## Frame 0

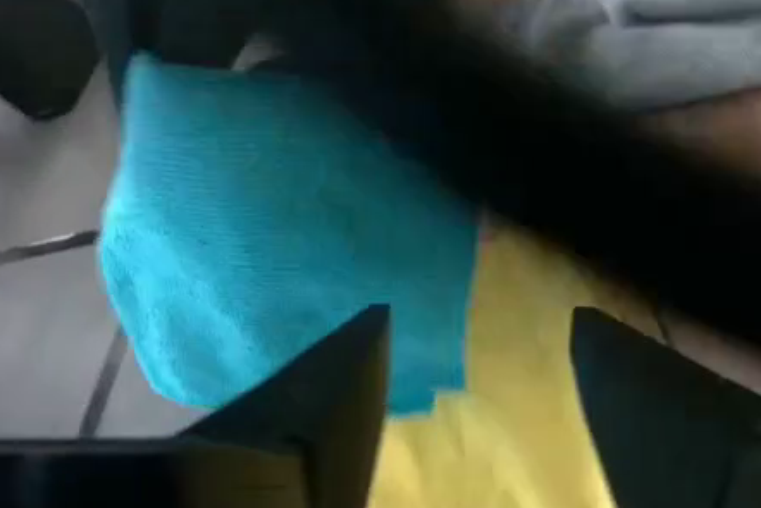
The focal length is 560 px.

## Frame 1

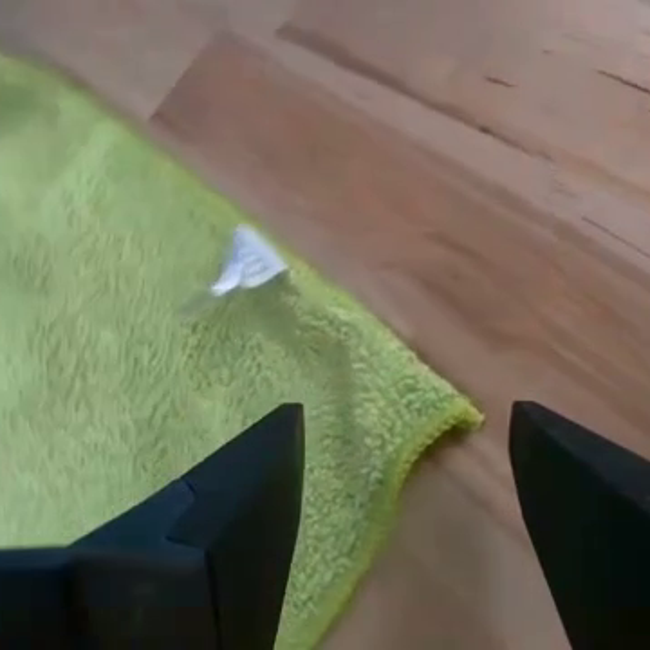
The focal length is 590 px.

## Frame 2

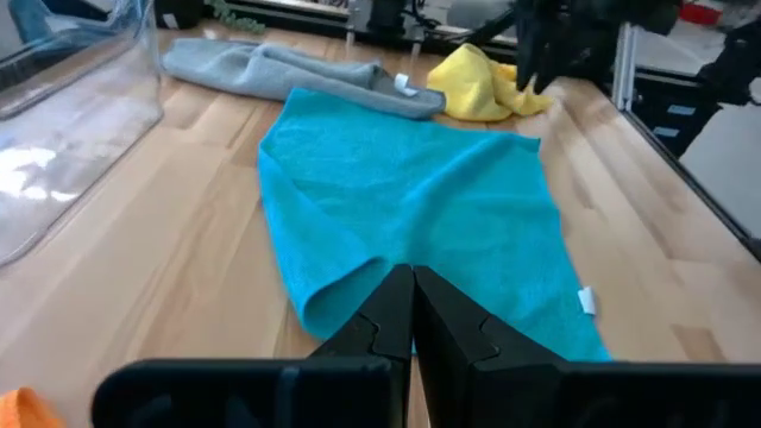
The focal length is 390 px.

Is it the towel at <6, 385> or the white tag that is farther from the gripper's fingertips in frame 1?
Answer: towel
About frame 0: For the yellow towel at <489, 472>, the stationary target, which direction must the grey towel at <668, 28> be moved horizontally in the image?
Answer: left
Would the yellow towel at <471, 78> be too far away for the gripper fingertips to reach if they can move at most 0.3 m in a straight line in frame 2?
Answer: Yep
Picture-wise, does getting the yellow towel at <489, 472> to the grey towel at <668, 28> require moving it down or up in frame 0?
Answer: up
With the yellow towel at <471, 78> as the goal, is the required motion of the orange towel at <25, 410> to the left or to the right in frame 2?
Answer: right
